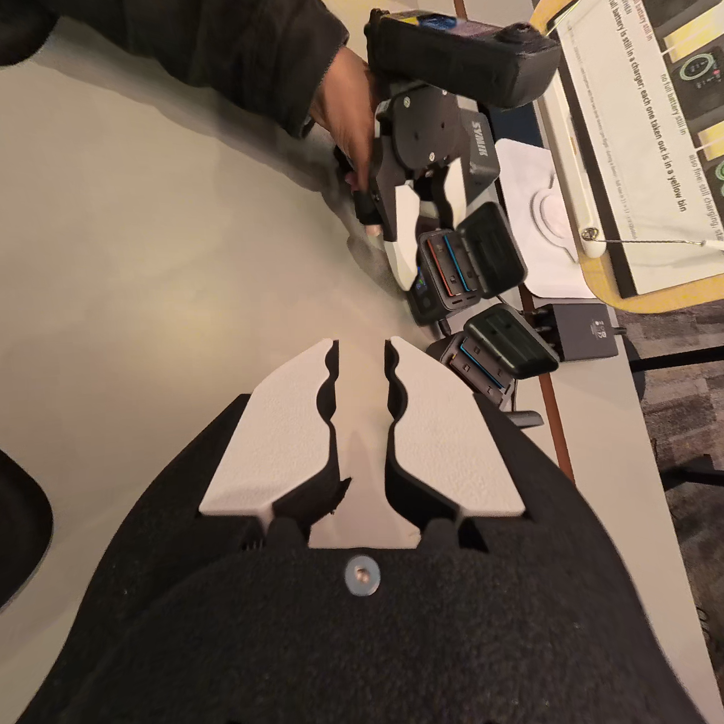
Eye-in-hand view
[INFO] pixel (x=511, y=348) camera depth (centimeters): 26.6
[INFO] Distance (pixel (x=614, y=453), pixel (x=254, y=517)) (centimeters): 47.0
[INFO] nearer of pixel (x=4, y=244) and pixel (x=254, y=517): pixel (x=254, y=517)
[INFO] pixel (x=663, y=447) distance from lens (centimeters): 149.0
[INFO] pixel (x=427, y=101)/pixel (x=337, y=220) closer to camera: pixel (x=427, y=101)
